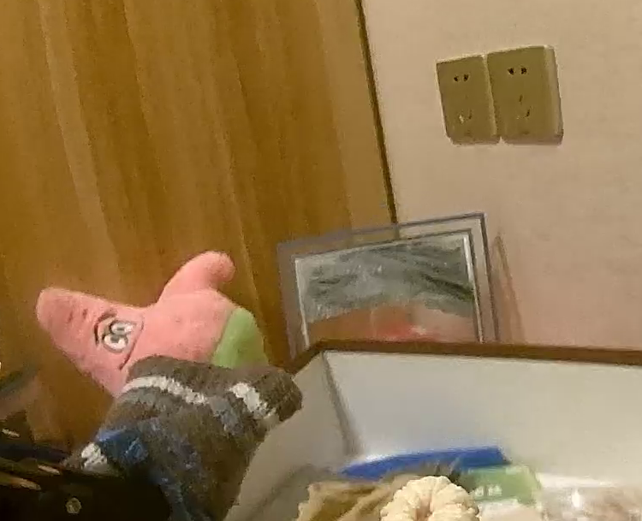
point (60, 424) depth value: 58cm
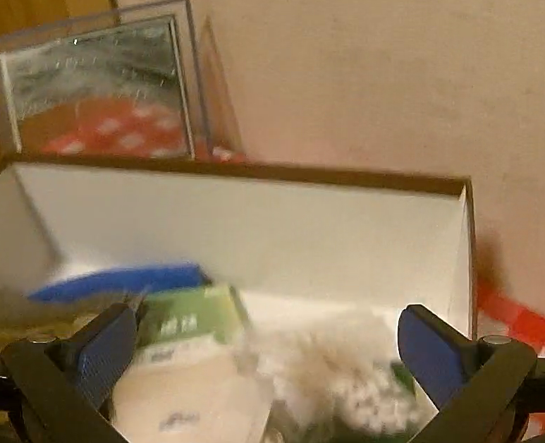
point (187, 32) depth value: 47cm
